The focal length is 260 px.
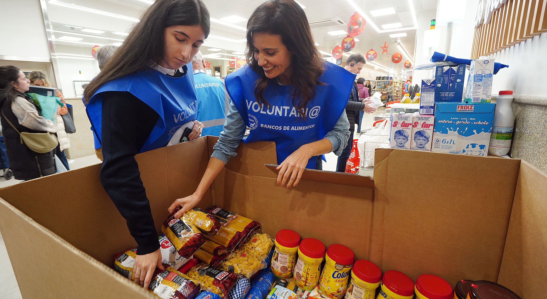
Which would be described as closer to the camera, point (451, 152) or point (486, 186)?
point (486, 186)

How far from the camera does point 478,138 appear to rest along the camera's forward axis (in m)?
1.12

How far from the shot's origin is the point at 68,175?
31.5 inches

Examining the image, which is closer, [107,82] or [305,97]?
[107,82]

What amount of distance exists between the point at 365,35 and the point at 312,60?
12620 millimetres

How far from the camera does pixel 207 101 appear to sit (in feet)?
7.09

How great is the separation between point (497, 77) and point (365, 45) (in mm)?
14224

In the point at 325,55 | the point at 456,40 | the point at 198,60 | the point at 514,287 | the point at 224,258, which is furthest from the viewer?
the point at 325,55

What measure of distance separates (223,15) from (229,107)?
8.82 metres

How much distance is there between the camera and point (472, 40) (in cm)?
272

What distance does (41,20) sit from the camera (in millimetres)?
4828

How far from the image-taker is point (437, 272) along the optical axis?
879mm

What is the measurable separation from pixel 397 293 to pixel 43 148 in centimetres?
352

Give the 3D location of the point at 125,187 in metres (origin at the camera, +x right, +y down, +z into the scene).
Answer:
(-0.44, 0.11, 0.77)

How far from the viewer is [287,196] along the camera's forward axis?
1090 mm

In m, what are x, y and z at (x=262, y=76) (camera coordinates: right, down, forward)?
(-0.05, -0.33, 1.18)

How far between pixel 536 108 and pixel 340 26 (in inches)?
433

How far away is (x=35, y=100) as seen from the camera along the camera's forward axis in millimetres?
2977

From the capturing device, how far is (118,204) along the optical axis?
30.2 inches

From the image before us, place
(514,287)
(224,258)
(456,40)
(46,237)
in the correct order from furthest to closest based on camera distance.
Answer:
(456,40) → (224,258) → (514,287) → (46,237)

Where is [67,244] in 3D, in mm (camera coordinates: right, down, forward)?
(-356, 165, 447)

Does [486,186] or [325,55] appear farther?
[325,55]

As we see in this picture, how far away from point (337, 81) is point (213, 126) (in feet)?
4.16
